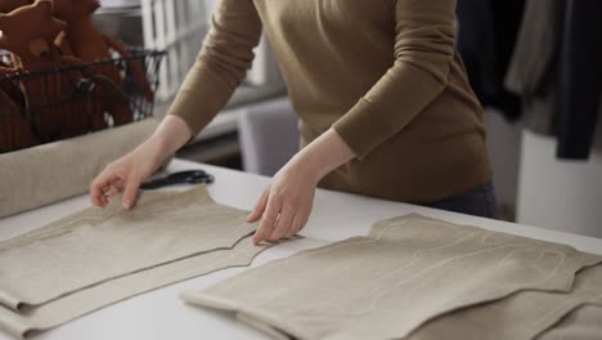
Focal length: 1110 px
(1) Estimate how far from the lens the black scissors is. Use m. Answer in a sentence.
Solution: The photo places the black scissors at a depth of 2.31 m.
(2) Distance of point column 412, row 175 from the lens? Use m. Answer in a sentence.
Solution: The distance from the camera to point column 412, row 175 is 2.21 m.
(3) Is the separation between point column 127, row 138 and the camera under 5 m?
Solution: Yes.
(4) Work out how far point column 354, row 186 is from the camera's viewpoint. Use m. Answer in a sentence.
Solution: Relative to the camera, point column 354, row 186 sits at a depth of 2.24 m.
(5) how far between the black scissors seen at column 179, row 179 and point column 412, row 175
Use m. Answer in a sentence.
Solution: The distance of the black scissors seen at column 179, row 179 from point column 412, row 175 is about 0.49 m.
